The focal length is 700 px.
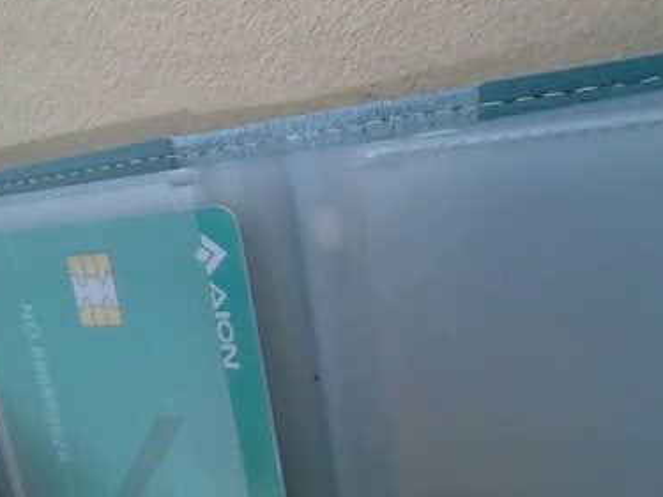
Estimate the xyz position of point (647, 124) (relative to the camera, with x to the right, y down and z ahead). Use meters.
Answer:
(0.031, -0.012, 0.069)

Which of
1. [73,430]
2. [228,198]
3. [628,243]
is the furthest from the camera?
[73,430]

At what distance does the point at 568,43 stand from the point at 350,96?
26 mm

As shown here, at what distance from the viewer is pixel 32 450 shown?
0.120m

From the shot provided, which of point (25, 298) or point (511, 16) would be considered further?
point (25, 298)

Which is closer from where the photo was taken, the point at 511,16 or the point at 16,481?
the point at 511,16

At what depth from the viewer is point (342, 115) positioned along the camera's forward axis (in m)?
0.089

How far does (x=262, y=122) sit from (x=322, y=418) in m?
0.041

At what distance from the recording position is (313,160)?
0.290 ft

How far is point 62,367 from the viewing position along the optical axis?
0.112 metres

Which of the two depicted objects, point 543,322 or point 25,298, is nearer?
point 543,322

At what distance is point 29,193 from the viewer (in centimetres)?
10.6

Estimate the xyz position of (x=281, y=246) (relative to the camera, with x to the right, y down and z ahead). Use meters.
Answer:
(-0.006, 0.000, 0.091)

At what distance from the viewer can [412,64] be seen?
86 millimetres

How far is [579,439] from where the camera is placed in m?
0.077

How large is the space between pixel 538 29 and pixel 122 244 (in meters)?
0.061

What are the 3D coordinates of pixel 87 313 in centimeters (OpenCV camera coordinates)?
(-3.8, 1.0, 10.6)

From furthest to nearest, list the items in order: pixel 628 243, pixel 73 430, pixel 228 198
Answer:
pixel 73 430 → pixel 228 198 → pixel 628 243

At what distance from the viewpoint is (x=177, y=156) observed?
9.7 cm

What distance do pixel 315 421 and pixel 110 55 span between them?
62mm

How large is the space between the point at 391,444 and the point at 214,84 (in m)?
0.055

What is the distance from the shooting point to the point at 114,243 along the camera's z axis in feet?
0.328

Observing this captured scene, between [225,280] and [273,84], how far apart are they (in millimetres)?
27
